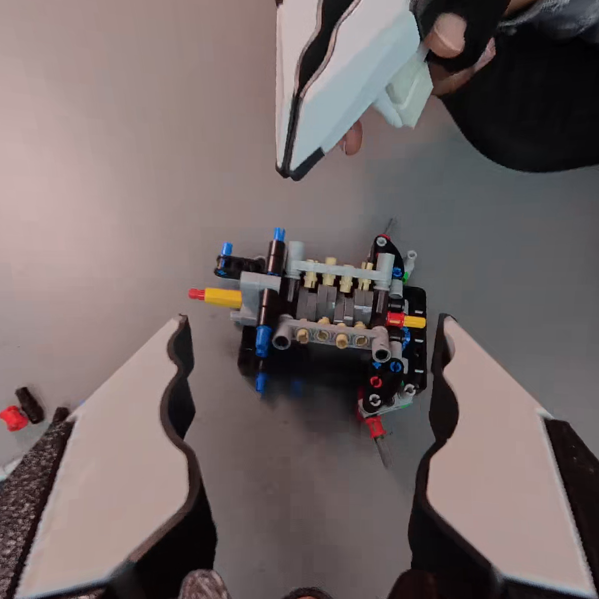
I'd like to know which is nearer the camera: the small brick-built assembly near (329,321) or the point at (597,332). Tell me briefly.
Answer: The small brick-built assembly near (329,321), it seems.
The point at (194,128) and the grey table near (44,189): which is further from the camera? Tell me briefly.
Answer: Looks like the point at (194,128).
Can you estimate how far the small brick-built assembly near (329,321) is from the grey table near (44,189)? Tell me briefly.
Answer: Roughly 6.5 in in a straight line.
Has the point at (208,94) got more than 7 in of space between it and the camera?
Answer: Yep
